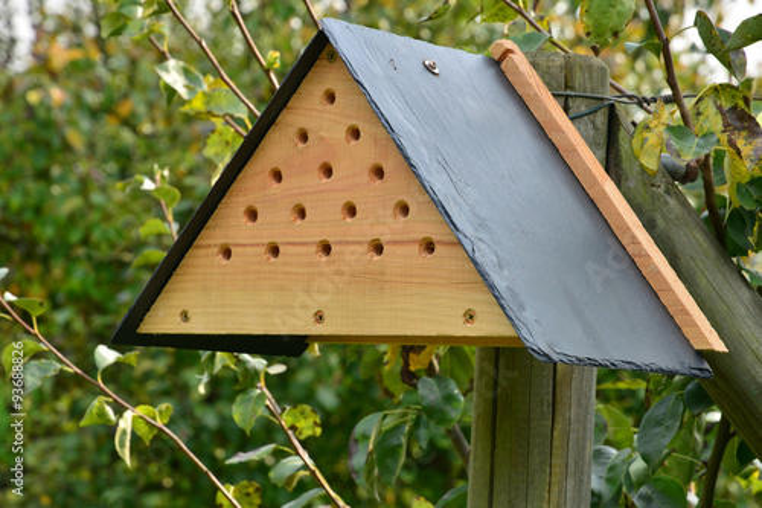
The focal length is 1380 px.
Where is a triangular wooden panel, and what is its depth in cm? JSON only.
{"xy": [328, 238], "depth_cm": 98.6}
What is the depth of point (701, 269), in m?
1.033
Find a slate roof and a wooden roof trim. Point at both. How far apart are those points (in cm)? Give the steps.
Slate roof: at (479, 208), depth ≈ 91.0 cm
Wooden roof trim: at (607, 199), depth ≈ 96.9 cm
Gap across the image ≈ 9.5 cm
Depth gap = 96.9 − 91.0 = 5.9 cm
Straight-line distance = √(gap across the image² + depth gap²) = √(9.5² + 5.9²) = 11.2 cm
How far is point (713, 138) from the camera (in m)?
0.987
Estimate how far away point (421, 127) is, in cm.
94.2
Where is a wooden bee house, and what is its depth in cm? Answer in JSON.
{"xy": [416, 221], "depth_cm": 93.8}
